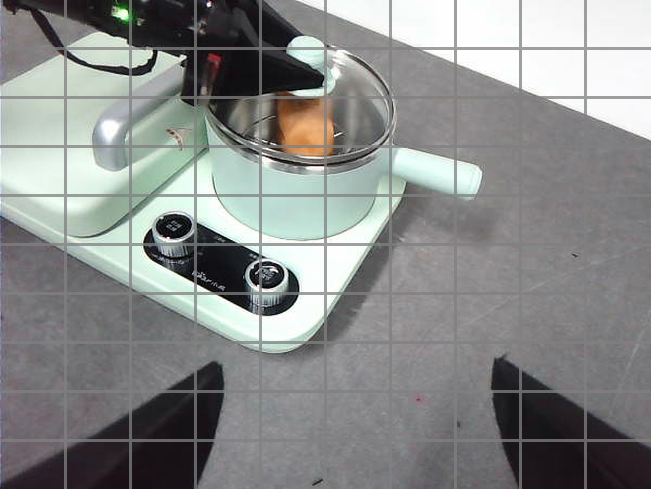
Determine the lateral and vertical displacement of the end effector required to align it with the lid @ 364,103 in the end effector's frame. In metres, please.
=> 0.007 to the right, 0.044 up
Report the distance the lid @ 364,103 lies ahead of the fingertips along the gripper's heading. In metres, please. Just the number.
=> 0.346
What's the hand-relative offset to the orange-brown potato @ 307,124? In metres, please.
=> 0.040 to the left, 0.030 up, 0.307 forward
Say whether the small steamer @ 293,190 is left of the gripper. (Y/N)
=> Y
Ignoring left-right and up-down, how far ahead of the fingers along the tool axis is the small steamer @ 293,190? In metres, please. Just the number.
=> 0.267
